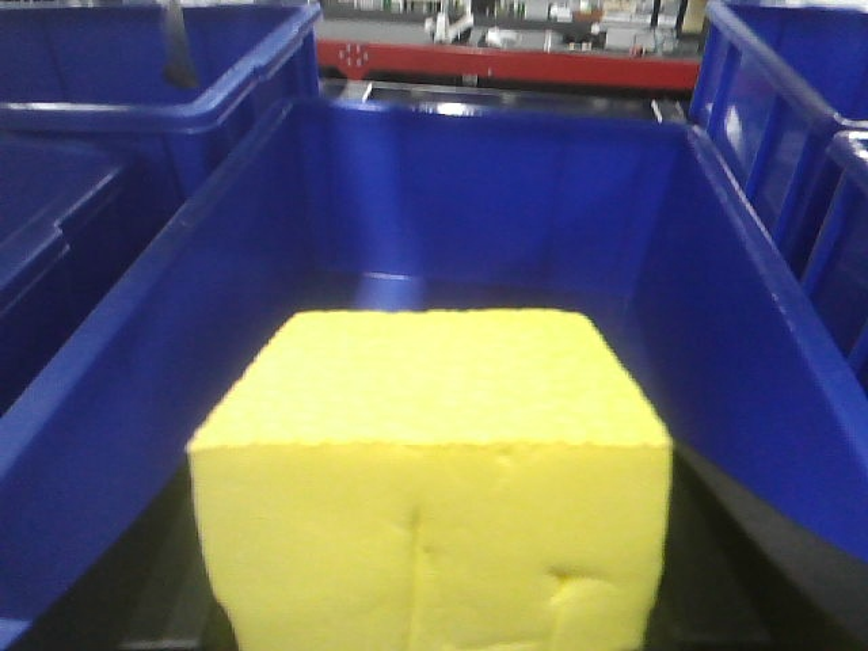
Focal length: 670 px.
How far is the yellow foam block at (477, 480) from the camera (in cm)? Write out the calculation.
Physical size ≈ 5.5 cm
Edge pixels: (191, 480), (670, 480)
Apparent size = 670 − 191 = 479 px
Depth = focal length × physical size / apparent size = 670 × 5.5 / 479 = 7.7 cm
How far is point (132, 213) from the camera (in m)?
0.49
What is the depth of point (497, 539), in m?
0.08
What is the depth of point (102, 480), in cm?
31.4
